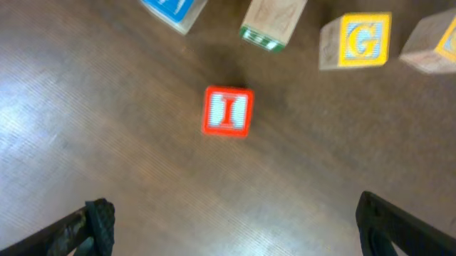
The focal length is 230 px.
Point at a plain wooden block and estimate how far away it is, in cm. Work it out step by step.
Pixel: (428, 53)
Edge pixels: (427, 17), (427, 72)
Size in the image = 72 - 17 = 55 px
True size ≈ 4.0 cm
Depth = focal length · true size / size in the image = 230 · 4.0 / 55 = 16.7 cm
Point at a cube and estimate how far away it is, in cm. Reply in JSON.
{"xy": [273, 15], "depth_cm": 13.9}
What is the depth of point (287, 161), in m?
0.19
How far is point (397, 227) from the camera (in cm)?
6.8
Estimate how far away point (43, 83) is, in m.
0.17
